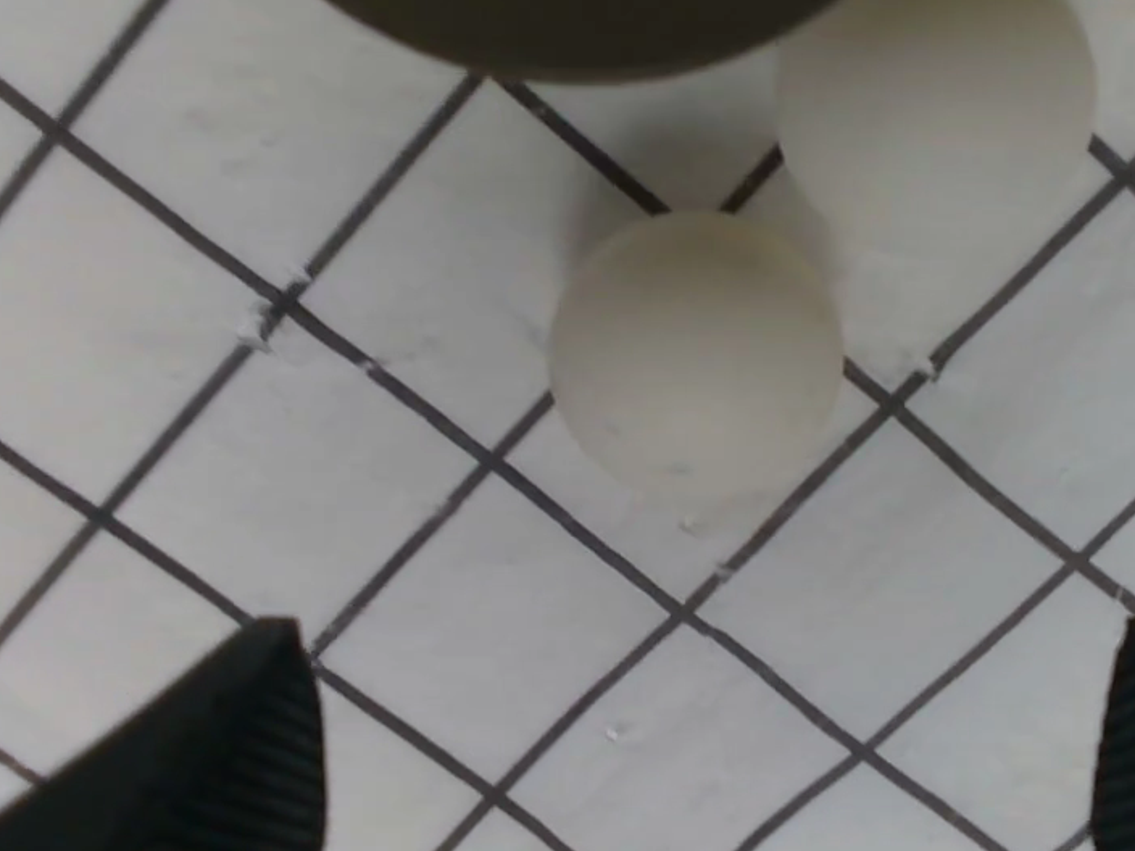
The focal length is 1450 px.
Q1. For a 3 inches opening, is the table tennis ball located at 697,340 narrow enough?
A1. Yep

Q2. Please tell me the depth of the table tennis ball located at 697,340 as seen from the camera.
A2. The depth is 19.3 centimetres.

